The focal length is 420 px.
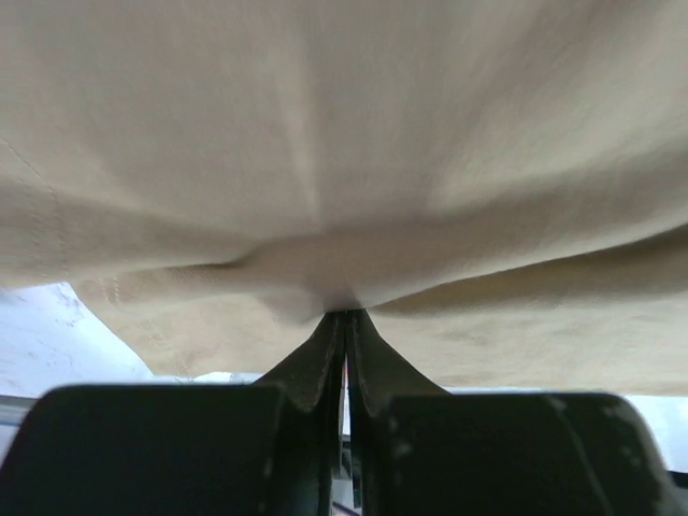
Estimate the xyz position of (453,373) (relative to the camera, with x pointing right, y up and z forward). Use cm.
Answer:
(4.5, -5.0, 18.5)

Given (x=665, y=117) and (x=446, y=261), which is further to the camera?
(x=446, y=261)

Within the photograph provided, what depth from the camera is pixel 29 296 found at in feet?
0.613

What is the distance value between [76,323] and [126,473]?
211 millimetres

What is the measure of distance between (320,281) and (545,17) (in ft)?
0.287

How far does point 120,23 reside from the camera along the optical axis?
7.7 centimetres

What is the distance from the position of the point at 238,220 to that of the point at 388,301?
2.17 inches

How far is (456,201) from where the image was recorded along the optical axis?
0.106m

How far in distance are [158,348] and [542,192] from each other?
0.558ft

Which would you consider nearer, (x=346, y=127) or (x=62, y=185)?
(x=346, y=127)

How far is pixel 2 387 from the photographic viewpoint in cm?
33.2

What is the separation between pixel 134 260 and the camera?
134 millimetres

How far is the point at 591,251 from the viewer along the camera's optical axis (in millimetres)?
113

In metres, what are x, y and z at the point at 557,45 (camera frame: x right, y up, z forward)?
(0.036, 0.038, 0.073)

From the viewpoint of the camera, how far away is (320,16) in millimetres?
73

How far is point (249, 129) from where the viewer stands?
3.69 inches

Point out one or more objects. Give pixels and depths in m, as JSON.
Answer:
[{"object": "tan cloth", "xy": [324, 161], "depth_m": 0.099}]

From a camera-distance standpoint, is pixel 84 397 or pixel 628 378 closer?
pixel 84 397
